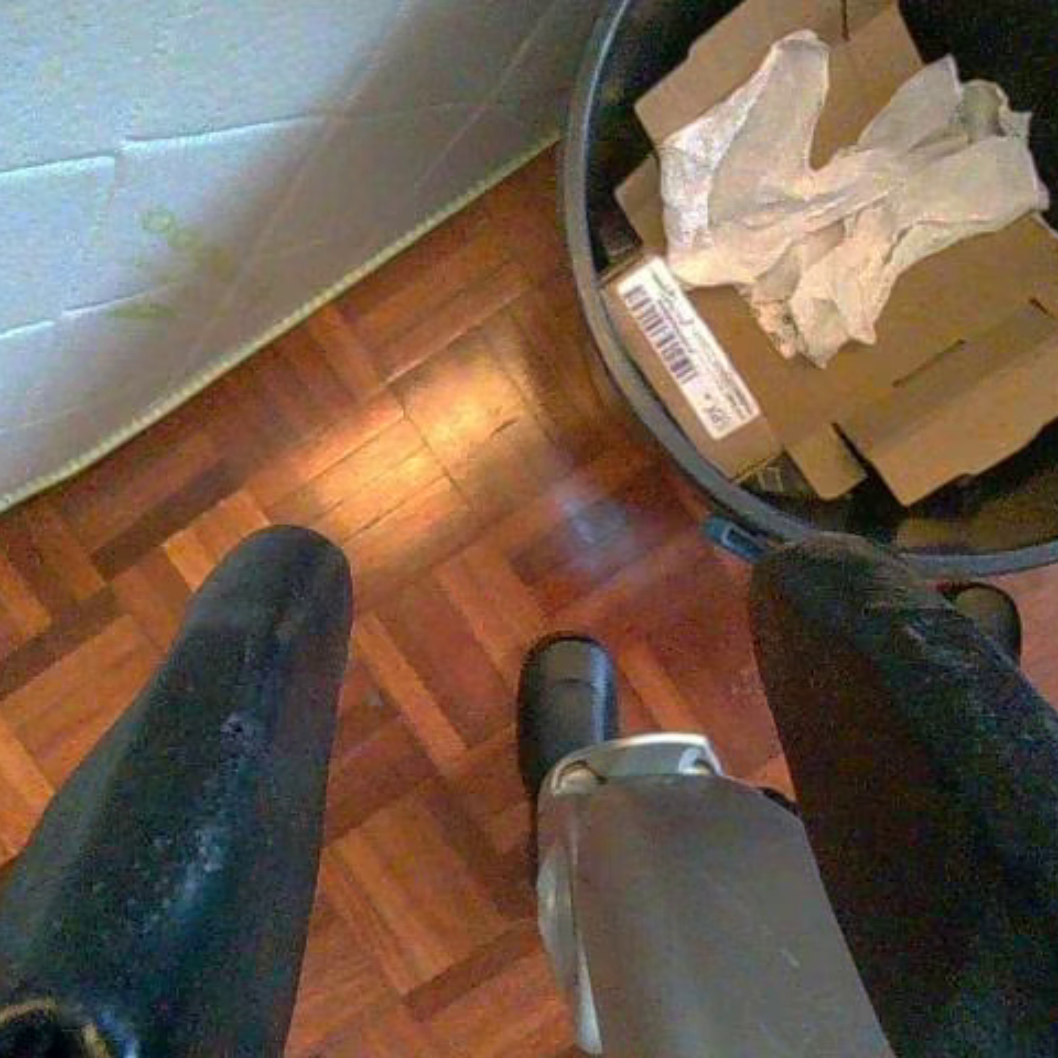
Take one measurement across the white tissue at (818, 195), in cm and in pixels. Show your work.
Physical size ≈ 15.5 cm
Endpoints: (704, 285), (962, 84)
Size in pixels = √((962 − 704)² + (285 − 84)²) = 327 px
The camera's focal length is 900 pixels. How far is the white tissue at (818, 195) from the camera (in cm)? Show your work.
Distance from the camera = focal length × physical size ÷ size in pixels = 900 × 15.5 ÷ 327 = 42.7 cm
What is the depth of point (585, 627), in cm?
63.1
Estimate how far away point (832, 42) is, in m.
0.414
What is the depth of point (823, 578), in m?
0.091
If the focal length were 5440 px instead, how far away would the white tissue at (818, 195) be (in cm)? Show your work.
Distance from the camera = focal length × physical size ÷ size in pixels = 5440 × 15.5 ÷ 327 = 257.9 cm
